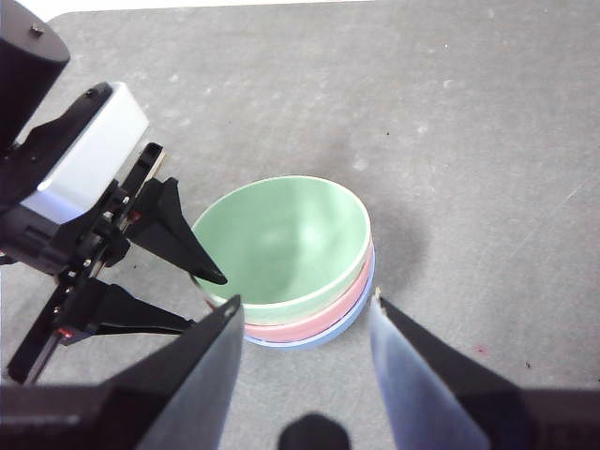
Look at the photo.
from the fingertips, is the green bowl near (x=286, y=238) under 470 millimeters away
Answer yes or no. yes
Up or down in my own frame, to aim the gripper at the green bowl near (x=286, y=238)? down
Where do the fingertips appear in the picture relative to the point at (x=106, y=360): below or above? above
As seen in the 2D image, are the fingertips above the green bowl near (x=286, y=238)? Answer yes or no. no
